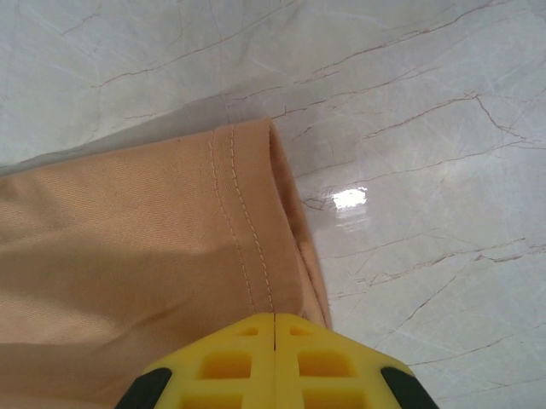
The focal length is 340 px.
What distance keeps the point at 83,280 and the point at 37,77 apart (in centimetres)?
7.4

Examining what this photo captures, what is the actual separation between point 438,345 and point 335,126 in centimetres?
12.9

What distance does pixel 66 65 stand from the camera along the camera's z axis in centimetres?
9.8

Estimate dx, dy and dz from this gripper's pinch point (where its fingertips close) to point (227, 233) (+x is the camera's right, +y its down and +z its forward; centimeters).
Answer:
(-1.6, -2.5, 2.7)

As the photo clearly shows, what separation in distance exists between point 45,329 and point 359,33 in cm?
16.3

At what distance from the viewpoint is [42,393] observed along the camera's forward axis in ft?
0.51

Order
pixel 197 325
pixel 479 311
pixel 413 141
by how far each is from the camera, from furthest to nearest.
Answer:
pixel 479 311 → pixel 197 325 → pixel 413 141

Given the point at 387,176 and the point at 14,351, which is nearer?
the point at 387,176

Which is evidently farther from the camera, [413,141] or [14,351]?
[14,351]

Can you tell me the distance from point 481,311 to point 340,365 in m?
0.12

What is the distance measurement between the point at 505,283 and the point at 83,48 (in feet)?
0.62

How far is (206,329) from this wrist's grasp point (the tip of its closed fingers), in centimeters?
5.5

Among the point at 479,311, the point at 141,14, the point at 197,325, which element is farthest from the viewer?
the point at 479,311

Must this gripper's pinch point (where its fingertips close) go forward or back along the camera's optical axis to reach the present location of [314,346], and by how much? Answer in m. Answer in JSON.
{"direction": "back", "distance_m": 0.022}

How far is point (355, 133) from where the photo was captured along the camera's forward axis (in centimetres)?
11.4

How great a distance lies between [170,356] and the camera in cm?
6.8

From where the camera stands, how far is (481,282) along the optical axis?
15.0 centimetres

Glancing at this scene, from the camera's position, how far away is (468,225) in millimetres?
135

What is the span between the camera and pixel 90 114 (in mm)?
105

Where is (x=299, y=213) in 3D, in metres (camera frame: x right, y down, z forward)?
(0.011, 0.003, 0.124)

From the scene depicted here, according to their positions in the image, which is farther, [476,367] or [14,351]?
[476,367]

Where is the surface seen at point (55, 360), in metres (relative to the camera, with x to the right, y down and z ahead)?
(-0.094, 0.069, 0.147)

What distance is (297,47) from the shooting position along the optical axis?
0.330 feet

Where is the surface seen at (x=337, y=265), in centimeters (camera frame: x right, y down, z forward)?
(2.9, 2.5, 14.0)

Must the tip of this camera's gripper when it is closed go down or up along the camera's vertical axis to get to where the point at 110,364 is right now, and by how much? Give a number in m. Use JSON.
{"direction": "down", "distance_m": 0.036}

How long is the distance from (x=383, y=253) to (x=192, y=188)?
0.268 feet

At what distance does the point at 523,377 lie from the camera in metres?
0.18
